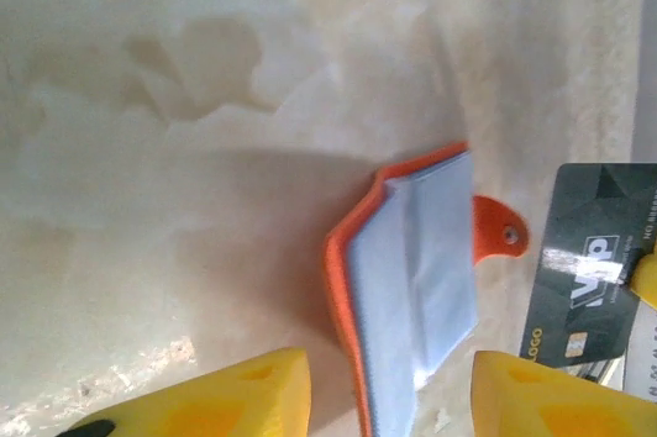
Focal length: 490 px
Measure the sideways offset of the dark credit card at (593, 254) from the jaws. Reply in plain English.
Answer: It comes to 7.5 cm right.
How much does the wrist need to advance for the fingertips to be even with the dark credit card at (593, 254)? Reply in plain English.
Answer: Roughly 8.4 cm ahead of the tips.
